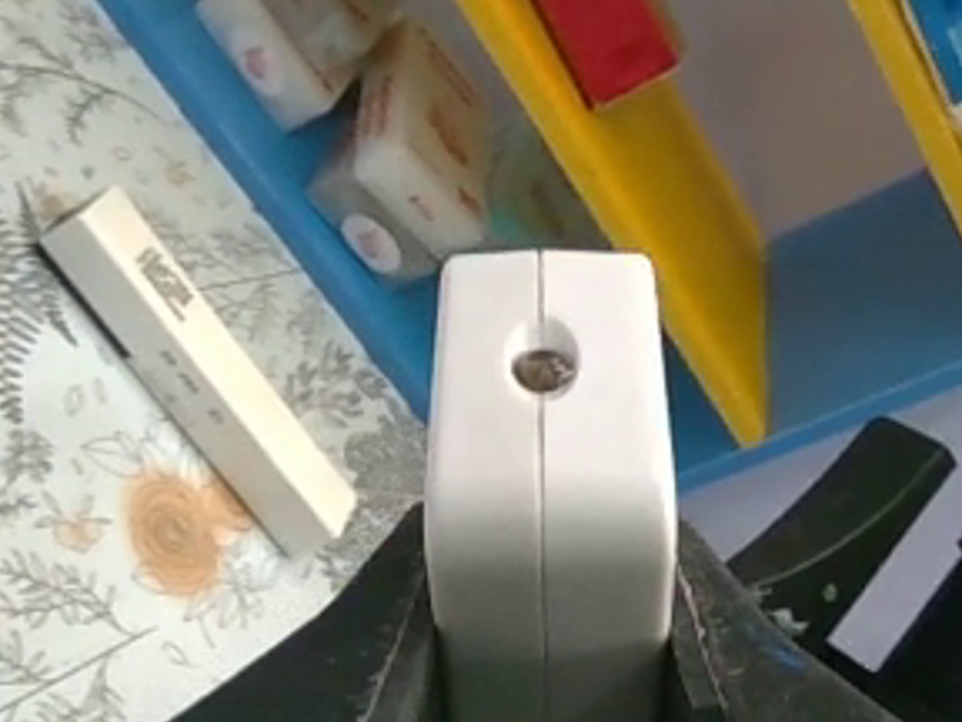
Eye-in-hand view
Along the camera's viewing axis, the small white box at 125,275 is 0.446m out.
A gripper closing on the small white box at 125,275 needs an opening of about 0.036m.
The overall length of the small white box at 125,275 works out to 0.149m.
